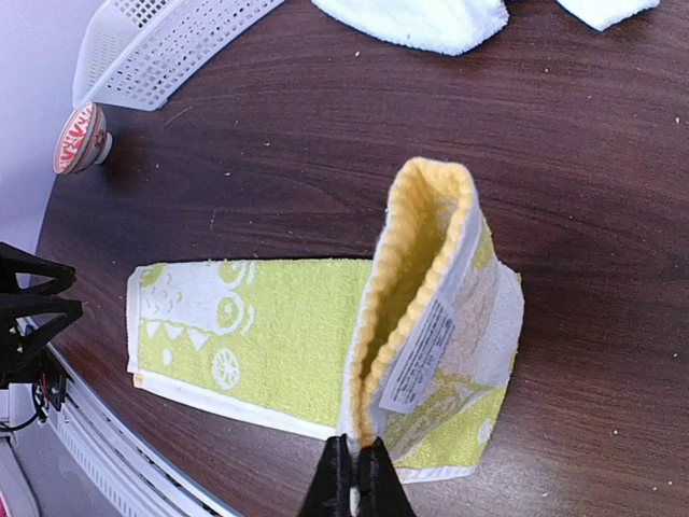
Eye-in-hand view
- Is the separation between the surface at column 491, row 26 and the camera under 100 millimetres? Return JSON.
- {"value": false}
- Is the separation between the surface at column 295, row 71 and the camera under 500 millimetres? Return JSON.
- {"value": true}
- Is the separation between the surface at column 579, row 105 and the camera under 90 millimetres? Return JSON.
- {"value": false}
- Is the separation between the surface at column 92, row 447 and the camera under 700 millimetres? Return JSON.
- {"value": true}
